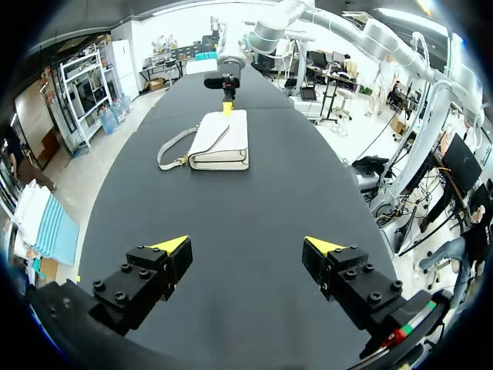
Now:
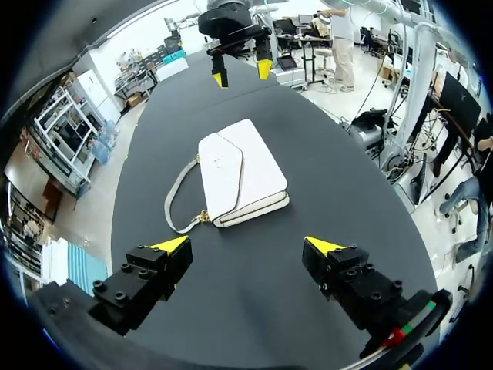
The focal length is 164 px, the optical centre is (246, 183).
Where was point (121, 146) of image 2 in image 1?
[130, 124]
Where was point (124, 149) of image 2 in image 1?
[132, 126]
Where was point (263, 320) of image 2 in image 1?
[220, 310]
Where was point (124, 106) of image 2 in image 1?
[144, 87]
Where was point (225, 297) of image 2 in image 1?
[188, 277]
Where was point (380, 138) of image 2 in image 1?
[376, 185]
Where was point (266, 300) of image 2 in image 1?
[228, 290]
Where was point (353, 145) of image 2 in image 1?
[344, 175]
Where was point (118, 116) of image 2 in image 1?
[135, 95]
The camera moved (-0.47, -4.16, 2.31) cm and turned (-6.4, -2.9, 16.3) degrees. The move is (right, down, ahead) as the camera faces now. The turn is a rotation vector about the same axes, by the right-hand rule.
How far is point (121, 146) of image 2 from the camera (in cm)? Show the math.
In image 1: (130, 124)
Lens distortion: too large to triangulate
Estimated depth ~ 239.4 cm
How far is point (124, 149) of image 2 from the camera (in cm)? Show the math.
In image 1: (132, 126)
Lens distortion: too large to triangulate
Estimated depth ~ 229.2 cm
